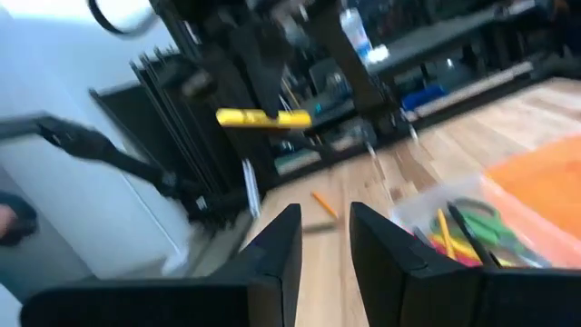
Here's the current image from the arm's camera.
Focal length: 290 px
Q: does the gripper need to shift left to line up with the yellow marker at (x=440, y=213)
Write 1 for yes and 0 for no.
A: 0
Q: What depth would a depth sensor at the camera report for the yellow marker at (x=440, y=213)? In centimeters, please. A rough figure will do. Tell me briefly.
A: Estimated at 39 cm.
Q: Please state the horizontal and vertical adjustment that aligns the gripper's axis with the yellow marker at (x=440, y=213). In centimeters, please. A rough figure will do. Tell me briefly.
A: Go 18 cm to the right and 14 cm down.
